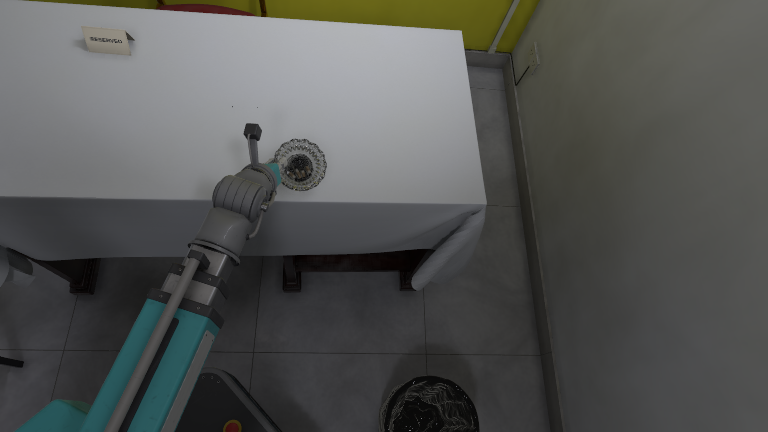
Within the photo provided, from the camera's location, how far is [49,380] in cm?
149.5

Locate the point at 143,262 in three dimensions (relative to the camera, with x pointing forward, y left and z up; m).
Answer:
(1.680, 0.854, -0.165)

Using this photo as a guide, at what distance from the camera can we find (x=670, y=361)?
1.11 meters

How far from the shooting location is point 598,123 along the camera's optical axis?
1455mm

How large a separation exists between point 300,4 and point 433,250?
1190mm

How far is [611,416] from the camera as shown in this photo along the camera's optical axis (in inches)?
52.09

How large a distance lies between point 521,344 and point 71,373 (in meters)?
1.52

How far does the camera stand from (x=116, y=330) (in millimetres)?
1580

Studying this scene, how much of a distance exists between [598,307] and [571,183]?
1.398 feet

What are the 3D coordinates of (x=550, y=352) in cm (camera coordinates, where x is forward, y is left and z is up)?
(167.6, -59.0, -48.3)

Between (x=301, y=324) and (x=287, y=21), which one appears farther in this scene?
(x=301, y=324)

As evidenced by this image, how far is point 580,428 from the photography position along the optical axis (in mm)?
1474

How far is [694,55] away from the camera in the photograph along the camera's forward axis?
1.08 metres

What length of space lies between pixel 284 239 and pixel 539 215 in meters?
1.06

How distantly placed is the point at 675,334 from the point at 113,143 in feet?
4.33

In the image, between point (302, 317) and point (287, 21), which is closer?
point (287, 21)

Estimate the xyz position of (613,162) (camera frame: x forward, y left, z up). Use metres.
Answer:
(1.370, -0.664, 0.155)

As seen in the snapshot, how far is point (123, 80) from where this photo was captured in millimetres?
1054

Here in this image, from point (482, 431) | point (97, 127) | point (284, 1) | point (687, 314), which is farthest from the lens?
point (284, 1)

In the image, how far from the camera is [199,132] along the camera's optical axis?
3.374 feet

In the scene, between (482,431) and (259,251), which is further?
(482,431)

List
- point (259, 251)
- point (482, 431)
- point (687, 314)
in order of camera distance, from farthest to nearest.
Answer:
1. point (482, 431)
2. point (259, 251)
3. point (687, 314)

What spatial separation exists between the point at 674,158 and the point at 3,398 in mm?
2021
